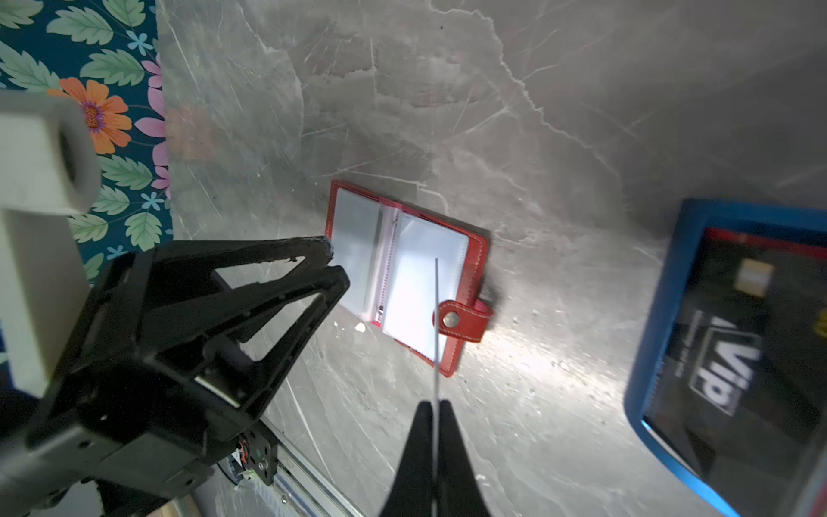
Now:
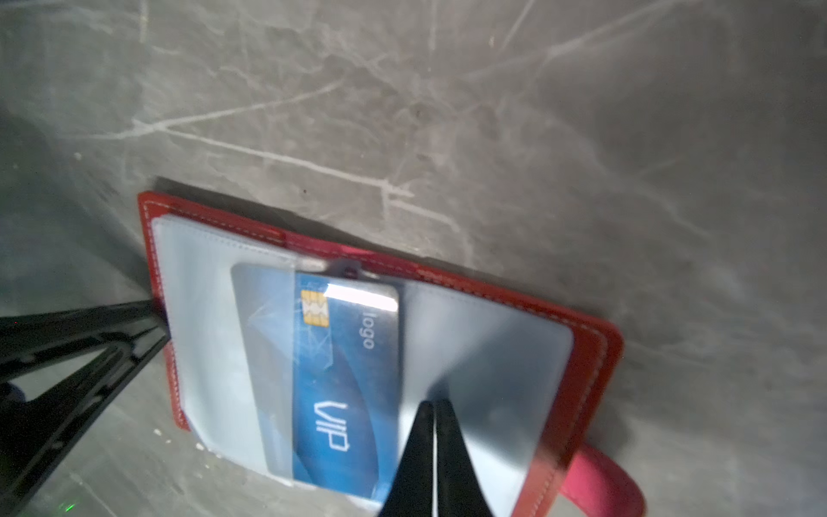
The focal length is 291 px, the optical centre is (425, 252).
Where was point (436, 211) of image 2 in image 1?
[434, 191]
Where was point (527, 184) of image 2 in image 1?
[464, 177]
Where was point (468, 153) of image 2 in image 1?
[444, 167]
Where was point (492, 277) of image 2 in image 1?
[455, 216]
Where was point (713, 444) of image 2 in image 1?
[551, 291]
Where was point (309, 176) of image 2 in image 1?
[392, 182]
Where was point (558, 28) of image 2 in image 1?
[468, 124]
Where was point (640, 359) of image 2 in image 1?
[513, 248]
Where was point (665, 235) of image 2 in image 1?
[512, 191]
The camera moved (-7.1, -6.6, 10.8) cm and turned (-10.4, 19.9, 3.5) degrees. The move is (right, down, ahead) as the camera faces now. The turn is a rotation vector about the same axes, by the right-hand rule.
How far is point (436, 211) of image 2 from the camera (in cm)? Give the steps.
In image 1: (434, 191)
Lens distortion: small
Corrected for the turn = (434, 191) rotated by (10.4, -19.9, -3.5) degrees = (321, 130)
Disparity in x = 321 - 436 = -115 px
Pixels from centre = 321 - 425 = -104 px
Depth = (focal length × move right - pixels from centre × move ahead) / disparity = (291 × (-7.1) - (-104) × 10.8) / (-115) = (-2066.1 - (-1123.2)) / (-115) = -942.9 / (-115) = 8.2 cm
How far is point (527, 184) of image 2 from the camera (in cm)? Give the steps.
In image 1: (464, 177)
Lens distortion: small
Corrected for the turn = (464, 177) rotated by (10.4, -19.9, -3.5) degrees = (354, 116)
Disparity in x = 354 - 527 = -173 px
Pixels from centre = 354 - 425 = -71 px
Depth = (focal length × move right - pixels from centre × move ahead) / disparity = (291 × (-7.1) - (-71) × 10.8) / (-173) = (-2066.1 - (-766.8)) / (-173) = -1299.3 / (-173) = 7.5 cm
